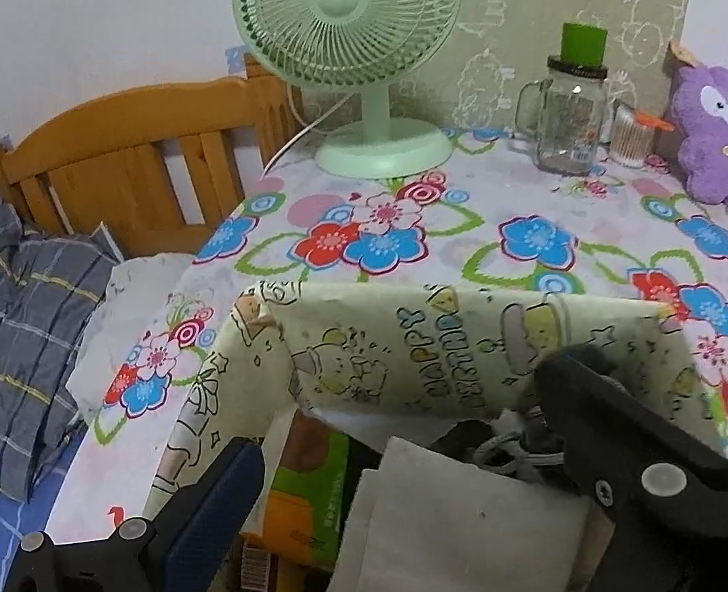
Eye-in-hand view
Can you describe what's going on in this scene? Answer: A gripper reaches into an open, pale yellow box printed with cartoon drawings, which holds a white item and some colourful packaging. The box sits on a table with a bright floral cover, along with a fan, a jar-like mug and a purple plush toy. A bed stands to the left.
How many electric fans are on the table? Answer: Just one.
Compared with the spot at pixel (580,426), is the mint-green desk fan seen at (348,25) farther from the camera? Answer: yes
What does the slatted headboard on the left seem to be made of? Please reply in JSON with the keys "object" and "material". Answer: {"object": "headboard", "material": "wood"}
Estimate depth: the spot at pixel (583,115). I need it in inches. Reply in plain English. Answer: Relative to the camera, the spot at pixel (583,115) sits at a depth of 15.5 inches.
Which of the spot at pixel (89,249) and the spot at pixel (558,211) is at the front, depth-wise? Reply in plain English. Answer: Of the spot at pixel (89,249) and the spot at pixel (558,211), the camera is closer to the spot at pixel (558,211).
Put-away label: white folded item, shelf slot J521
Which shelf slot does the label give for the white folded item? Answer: Slot J521.
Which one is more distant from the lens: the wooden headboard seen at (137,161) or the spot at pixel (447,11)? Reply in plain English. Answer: Of the wooden headboard seen at (137,161) and the spot at pixel (447,11), the one with the larger depth is the wooden headboard seen at (137,161).
